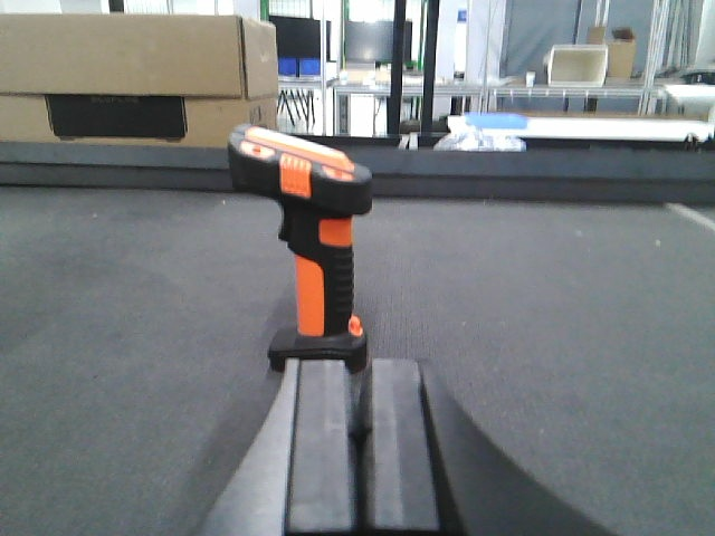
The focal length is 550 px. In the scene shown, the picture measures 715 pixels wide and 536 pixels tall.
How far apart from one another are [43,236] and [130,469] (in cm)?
53.5

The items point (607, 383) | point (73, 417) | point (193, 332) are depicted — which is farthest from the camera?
point (193, 332)

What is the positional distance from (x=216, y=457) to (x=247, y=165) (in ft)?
0.622

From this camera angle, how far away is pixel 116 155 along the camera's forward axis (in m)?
0.994

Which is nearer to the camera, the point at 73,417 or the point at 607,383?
the point at 73,417

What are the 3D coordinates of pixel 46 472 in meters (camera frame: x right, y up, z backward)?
(-0.187, -0.134, -0.333)

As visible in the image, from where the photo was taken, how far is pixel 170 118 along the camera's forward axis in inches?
39.41

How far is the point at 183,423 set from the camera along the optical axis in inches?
14.88

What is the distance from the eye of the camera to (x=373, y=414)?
104mm

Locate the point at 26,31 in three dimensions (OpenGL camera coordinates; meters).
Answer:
(-0.572, 0.376, -0.956)

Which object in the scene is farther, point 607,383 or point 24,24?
point 24,24

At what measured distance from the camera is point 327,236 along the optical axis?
407mm

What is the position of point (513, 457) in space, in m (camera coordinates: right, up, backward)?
(0.097, -0.130, -0.348)

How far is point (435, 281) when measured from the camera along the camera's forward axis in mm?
611

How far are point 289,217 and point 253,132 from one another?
6.6 centimetres

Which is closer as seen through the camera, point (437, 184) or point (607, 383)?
point (607, 383)

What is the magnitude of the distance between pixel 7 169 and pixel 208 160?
1.257 ft

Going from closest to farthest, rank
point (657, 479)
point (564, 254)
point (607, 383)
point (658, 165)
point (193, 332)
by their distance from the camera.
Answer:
point (657, 479), point (607, 383), point (193, 332), point (564, 254), point (658, 165)

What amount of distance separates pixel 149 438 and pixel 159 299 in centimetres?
22.7

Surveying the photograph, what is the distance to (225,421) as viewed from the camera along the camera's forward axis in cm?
38.0

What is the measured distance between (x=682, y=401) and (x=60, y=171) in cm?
102.3

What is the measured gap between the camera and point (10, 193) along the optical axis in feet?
3.219

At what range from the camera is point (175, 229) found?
78.8 centimetres
